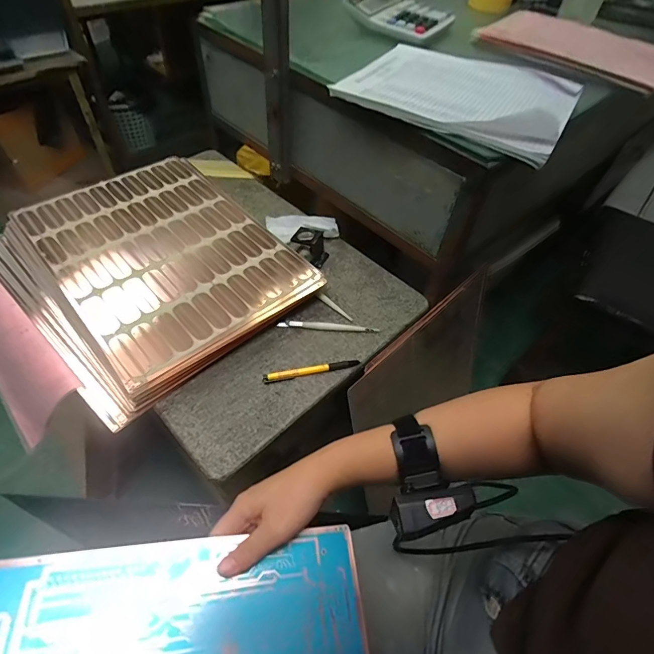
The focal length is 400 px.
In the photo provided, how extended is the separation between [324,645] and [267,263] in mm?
467

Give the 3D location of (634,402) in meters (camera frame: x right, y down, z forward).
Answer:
(0.166, 0.041, 0.216)

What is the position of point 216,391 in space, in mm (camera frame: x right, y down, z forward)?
(-145, 84, 523)

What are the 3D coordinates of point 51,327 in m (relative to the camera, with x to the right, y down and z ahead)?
(-0.382, 0.001, 0.555)

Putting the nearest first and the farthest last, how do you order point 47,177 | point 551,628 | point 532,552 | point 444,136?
point 551,628
point 532,552
point 444,136
point 47,177

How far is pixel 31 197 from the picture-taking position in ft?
4.171

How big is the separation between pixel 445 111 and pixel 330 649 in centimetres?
58.3

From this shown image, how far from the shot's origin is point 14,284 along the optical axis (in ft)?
1.986

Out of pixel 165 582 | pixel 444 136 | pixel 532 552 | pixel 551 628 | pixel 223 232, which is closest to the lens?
pixel 551 628

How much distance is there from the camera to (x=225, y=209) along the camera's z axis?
69.2 cm

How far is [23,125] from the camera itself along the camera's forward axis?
4.018ft

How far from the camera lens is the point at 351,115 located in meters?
0.567

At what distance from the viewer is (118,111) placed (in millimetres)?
1536

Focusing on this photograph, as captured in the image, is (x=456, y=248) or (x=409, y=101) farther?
(x=456, y=248)

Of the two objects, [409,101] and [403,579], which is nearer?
[403,579]

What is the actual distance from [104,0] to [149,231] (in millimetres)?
981

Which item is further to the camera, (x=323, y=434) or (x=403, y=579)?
(x=323, y=434)

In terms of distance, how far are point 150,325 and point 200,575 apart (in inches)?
12.52

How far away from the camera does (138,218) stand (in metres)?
0.668

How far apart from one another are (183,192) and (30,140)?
0.922m

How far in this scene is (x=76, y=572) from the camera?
1.010ft

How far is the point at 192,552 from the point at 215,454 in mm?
143

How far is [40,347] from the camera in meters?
0.554
